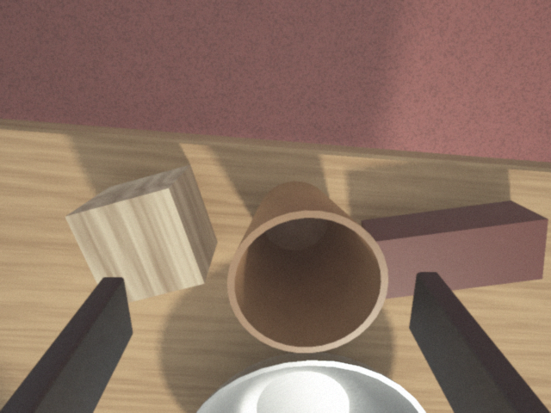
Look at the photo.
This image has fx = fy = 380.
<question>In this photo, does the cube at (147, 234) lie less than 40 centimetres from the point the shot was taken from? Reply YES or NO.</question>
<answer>YES</answer>
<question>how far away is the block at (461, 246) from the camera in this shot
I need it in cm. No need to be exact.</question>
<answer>About 21 centimetres</answer>
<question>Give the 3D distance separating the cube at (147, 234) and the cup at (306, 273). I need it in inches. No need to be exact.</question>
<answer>About 4 inches</answer>
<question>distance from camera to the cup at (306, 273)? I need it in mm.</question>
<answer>About 218 millimetres</answer>
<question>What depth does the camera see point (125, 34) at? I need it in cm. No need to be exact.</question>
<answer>About 91 centimetres</answer>
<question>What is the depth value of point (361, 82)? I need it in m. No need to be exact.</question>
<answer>About 0.95 metres</answer>
